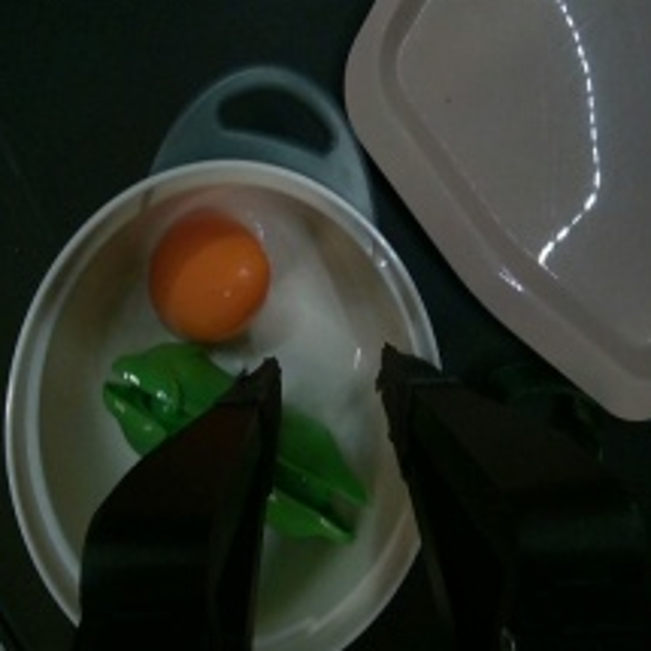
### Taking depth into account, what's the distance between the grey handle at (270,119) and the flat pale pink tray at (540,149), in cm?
Just about 9 cm.

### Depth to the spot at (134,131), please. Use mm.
Around 168 mm.

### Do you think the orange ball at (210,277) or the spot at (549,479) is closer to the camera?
The spot at (549,479) is the nearer one.

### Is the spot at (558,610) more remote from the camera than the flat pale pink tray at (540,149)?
no

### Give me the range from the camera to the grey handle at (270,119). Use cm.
It's 17 cm away.

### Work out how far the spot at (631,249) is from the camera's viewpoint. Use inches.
Roughly 7 in.

